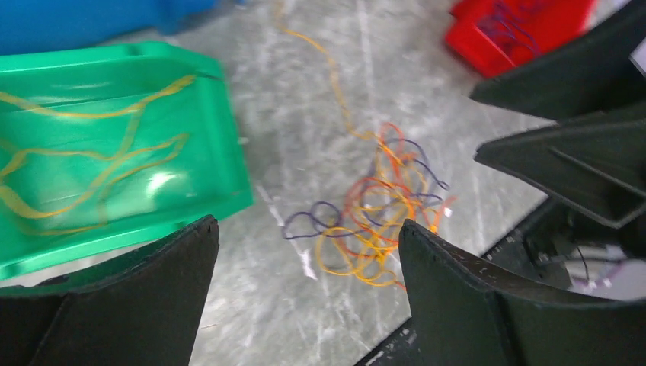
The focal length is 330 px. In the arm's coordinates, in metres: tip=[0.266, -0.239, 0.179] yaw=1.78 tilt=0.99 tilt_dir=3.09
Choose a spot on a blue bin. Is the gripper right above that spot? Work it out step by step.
Blue bin: at (43, 24)
Going straight down, the gripper lands at: (251, 211)
Gap right in the picture ~ -0.141 m
Gap up in the picture ~ 0.118 m
Picture right, in the arm's axes = (cos(yaw), sin(yaw)) = (cos(1.78), sin(1.78)) = (-0.208, 0.978)
Picture up, in the arm's axes = (-sin(yaw), cos(yaw)) = (-0.978, -0.208)
Move = gap right * picture right + gap up * picture up = -0.141 * (-0.208, 0.978) + 0.118 * (-0.978, -0.208) = (-0.086, -0.162) m
New position = tip + move = (0.266, -0.239) + (-0.086, -0.162) = (0.180, -0.401) m
Distance to move = sqrt((-0.086)**2 + (-0.162)**2) = 0.183 m
Lined up (within 0.02 m)? 0.183 >= 0.02, so no
